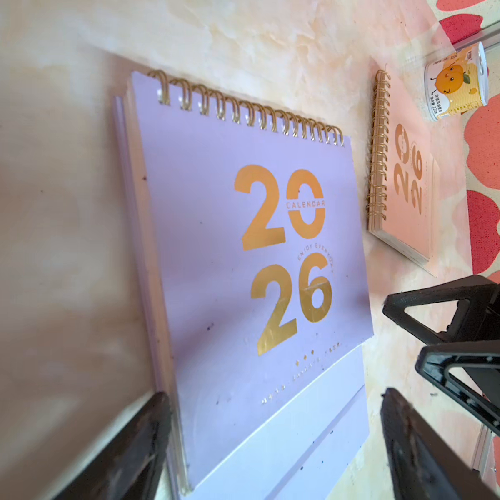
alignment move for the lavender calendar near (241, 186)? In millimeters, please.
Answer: About 13 mm left and 55 mm up.
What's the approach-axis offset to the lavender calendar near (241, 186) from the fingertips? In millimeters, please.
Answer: 55 mm from the fingertips.
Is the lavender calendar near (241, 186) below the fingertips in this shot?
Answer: No.
